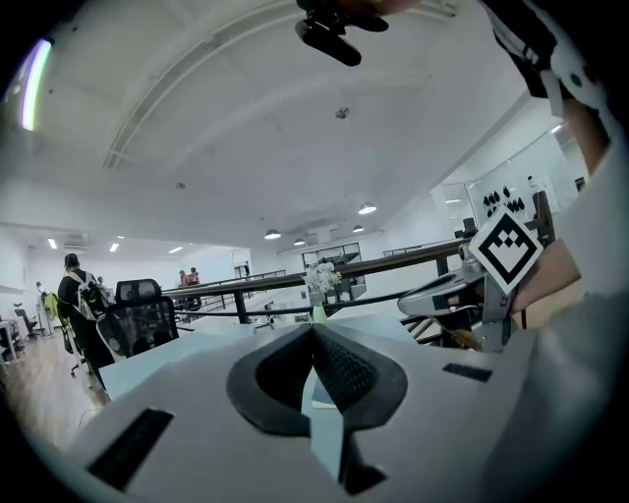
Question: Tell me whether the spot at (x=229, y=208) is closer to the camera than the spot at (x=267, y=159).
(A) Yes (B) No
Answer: B

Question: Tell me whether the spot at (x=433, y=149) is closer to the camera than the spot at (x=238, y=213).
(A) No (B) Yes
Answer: B

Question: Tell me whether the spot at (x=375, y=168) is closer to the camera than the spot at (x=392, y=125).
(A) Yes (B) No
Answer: B

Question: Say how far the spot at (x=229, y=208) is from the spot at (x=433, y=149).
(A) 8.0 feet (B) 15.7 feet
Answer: B

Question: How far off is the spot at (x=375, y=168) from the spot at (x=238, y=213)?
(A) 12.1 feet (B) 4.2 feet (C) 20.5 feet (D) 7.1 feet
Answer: A

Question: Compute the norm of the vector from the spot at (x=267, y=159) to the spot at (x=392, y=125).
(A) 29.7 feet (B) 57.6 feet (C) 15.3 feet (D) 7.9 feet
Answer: D

